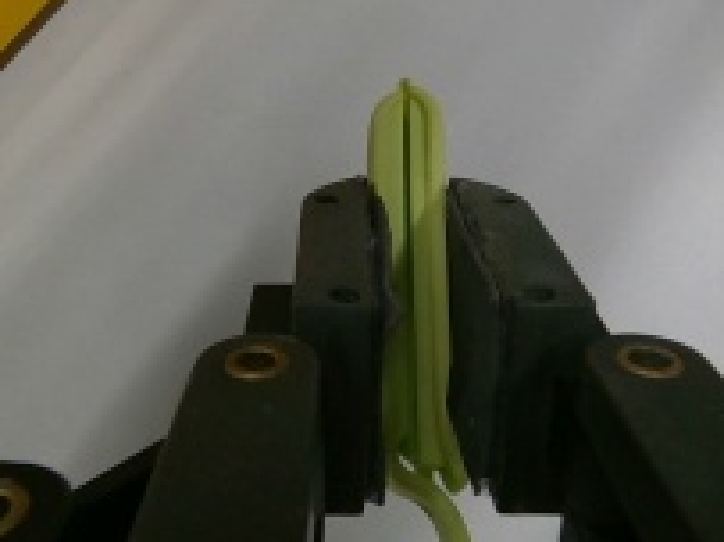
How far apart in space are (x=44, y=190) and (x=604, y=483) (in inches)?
5.91

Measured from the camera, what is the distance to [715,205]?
7.14 inches

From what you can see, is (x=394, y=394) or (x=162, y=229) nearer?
(x=394, y=394)

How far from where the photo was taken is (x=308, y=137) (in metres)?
0.185

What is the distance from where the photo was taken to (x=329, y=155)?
184 mm

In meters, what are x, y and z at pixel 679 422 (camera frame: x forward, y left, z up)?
(0.064, -0.026, -0.012)

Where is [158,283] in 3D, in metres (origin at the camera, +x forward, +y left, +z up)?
(0.175, 0.046, -0.003)

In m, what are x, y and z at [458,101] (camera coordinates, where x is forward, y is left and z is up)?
(0.188, -0.023, 0.041)

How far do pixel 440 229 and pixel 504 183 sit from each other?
9.0cm

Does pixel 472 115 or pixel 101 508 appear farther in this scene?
pixel 472 115

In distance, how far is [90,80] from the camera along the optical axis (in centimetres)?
18.8

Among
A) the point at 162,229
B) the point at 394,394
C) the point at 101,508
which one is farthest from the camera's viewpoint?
the point at 162,229

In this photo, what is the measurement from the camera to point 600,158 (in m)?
0.184

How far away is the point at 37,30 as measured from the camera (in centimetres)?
19.2

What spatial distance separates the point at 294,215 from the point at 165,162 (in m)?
0.034

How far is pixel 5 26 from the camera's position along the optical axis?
17.5 cm

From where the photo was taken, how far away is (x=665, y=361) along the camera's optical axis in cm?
7.3

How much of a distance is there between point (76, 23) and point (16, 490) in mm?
160

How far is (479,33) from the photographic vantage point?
0.193 meters

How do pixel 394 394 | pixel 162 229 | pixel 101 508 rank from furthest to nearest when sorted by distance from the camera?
pixel 162 229 → pixel 394 394 → pixel 101 508

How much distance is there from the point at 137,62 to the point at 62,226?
0.148 ft

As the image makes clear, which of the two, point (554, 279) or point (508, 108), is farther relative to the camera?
point (508, 108)

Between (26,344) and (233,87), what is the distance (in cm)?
7.7
